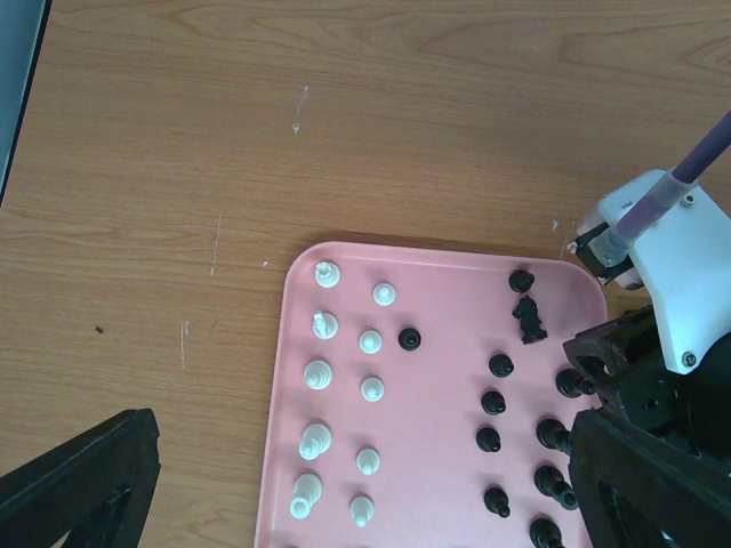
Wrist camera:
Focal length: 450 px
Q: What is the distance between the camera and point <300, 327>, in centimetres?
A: approx. 31.6 cm
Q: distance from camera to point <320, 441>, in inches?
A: approx. 11.7 in
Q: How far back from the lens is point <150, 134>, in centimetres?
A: approx. 34.7 cm
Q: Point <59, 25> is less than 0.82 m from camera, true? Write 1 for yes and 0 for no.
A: 1
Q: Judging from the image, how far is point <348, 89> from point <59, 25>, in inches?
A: approx. 9.8 in
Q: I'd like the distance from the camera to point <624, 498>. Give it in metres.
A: approx. 0.077 m
